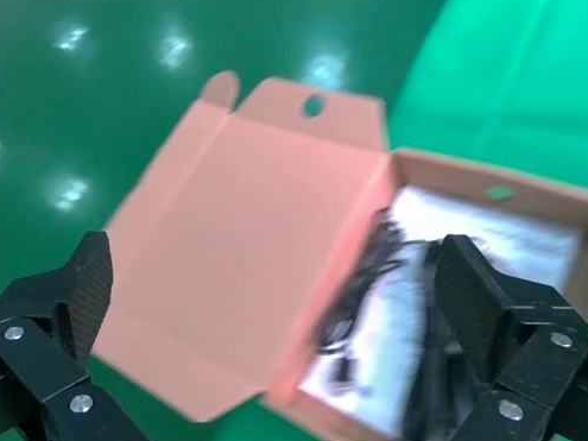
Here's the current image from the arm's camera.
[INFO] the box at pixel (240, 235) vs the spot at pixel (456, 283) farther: the box at pixel (240, 235)
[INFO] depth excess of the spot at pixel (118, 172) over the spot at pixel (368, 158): 123 mm
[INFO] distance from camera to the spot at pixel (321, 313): 418 mm
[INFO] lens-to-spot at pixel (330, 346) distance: 416 mm
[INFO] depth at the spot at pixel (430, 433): 363 mm
